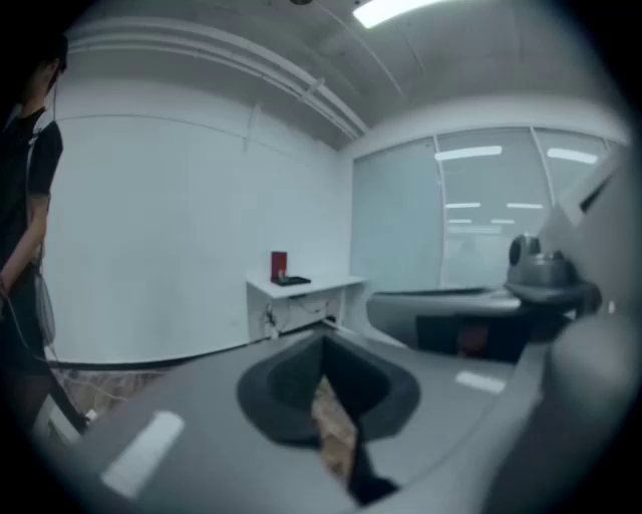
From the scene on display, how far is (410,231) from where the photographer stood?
139.8cm

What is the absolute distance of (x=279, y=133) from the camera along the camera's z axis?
54.77 inches

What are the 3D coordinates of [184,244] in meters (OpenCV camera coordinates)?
(-1.068, -0.097, 0.935)

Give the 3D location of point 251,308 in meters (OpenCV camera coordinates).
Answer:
(-0.680, 0.502, 1.344)

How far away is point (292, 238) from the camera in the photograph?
164.2 cm

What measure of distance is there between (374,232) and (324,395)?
165.7 cm

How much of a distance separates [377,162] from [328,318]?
2183 millimetres

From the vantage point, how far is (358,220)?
184.5 cm

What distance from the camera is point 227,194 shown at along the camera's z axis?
113.6 cm

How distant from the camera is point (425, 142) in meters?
1.208

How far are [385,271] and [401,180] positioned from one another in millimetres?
1030

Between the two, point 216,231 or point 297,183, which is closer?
point 216,231

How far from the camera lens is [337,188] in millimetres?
2085

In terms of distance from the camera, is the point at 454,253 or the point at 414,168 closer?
the point at 454,253

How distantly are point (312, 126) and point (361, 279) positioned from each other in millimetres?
2114

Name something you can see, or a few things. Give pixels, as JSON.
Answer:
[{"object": "tray", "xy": [295, 280]}]

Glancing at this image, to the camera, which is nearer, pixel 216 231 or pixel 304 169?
pixel 216 231

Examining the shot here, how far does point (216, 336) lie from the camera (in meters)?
1.118
